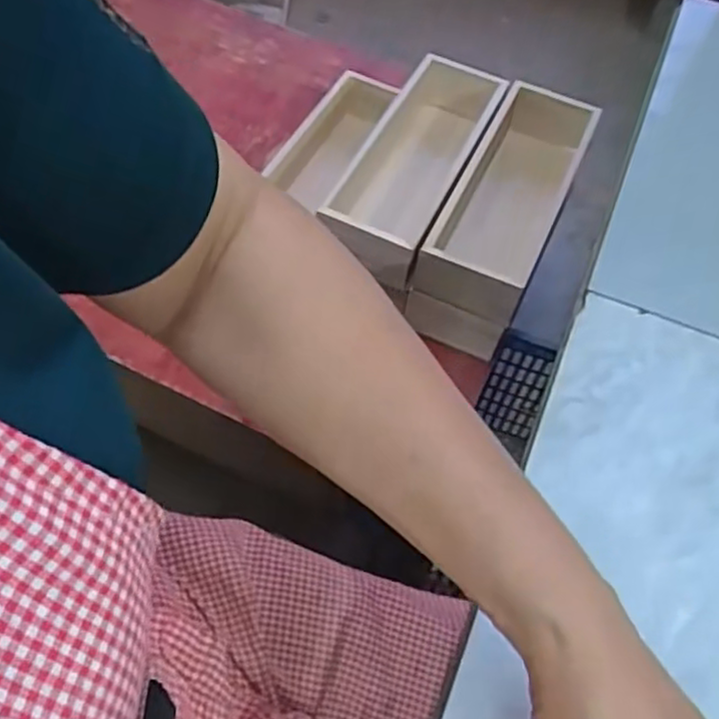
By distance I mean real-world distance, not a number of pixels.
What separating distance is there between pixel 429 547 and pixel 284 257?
0.125 m

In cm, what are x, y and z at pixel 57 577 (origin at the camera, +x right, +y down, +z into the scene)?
(-6.5, 4.7, 14.7)

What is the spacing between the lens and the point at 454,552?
258mm

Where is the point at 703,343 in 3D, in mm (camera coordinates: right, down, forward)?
(224, -10, 448)

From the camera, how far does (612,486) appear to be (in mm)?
394

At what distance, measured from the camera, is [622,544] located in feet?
1.241

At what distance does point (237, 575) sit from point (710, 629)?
25.3cm

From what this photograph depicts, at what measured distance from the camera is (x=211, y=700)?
334mm

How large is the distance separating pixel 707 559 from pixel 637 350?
13.4 cm

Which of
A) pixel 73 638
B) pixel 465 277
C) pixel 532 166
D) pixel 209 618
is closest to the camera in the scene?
pixel 73 638

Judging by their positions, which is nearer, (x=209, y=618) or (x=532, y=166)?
(x=209, y=618)

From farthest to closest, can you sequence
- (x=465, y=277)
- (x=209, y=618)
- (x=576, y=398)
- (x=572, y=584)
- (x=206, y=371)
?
(x=465, y=277) → (x=576, y=398) → (x=209, y=618) → (x=206, y=371) → (x=572, y=584)

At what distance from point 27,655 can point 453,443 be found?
16.4 centimetres

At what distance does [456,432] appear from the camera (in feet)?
0.875

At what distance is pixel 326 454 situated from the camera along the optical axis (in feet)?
0.899

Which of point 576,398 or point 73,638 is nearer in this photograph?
point 73,638

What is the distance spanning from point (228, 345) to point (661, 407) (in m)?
0.282

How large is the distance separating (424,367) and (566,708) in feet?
0.430

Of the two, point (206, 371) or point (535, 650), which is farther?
point (206, 371)

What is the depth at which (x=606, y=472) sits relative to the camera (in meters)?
0.399

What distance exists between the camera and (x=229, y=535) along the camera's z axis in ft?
1.352

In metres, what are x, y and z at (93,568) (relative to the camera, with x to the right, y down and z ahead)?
(-0.060, 0.047, 0.155)

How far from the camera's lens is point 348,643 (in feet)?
1.337
